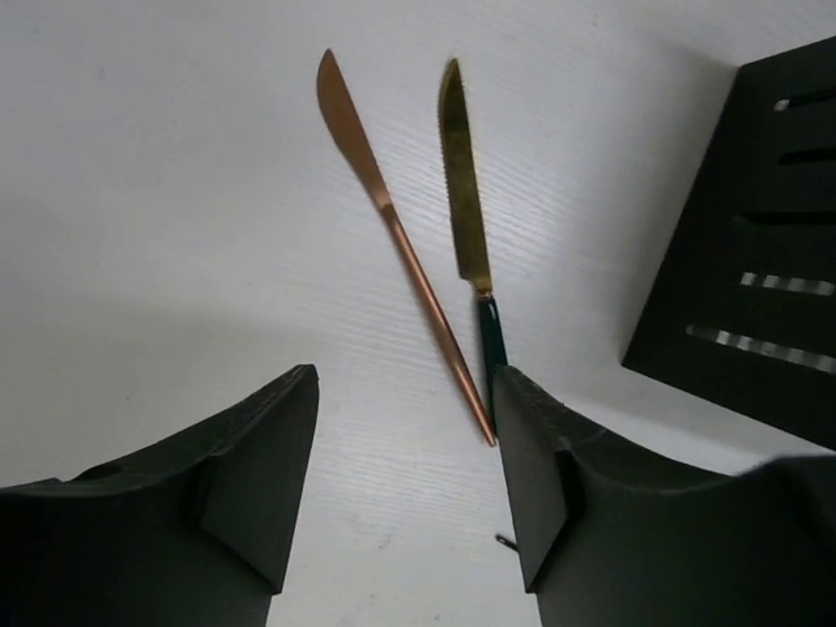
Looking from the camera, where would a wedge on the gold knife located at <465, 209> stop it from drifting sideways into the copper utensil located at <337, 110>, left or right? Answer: Left.
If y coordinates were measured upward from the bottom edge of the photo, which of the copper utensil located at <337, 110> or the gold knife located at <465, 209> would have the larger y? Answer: The copper utensil.
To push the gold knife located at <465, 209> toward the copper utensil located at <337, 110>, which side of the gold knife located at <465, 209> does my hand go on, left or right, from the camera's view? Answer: Right.
